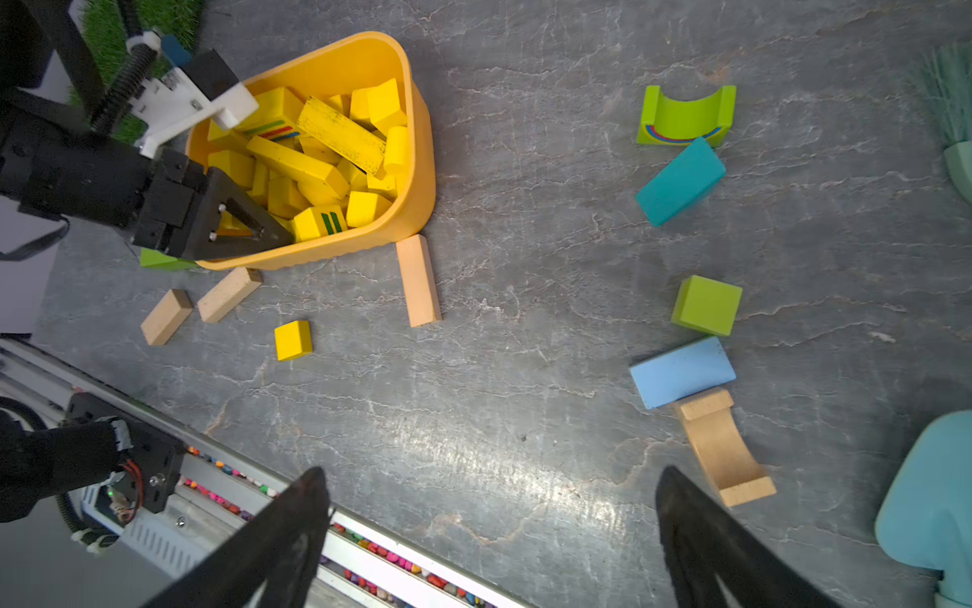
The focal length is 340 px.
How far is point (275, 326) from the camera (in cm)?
35.6
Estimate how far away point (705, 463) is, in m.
0.222
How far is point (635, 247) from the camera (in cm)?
26.7
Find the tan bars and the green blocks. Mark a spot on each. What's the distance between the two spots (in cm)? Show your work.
Tan bars: at (418, 279), depth ≈ 29.8 cm
Green blocks: at (707, 305), depth ≈ 22.2 cm
Offset across the image ≈ 20.5 cm
Depth offset = 29.8 - 22.2 = 7.6 cm
Distance = √(offset across the image² + depth offset²) = √(20.5² + 7.6²) = 21.9 cm
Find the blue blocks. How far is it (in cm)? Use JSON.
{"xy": [682, 371], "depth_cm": 23.4}
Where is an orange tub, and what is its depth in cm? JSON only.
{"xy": [415, 174], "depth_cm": 26.2}
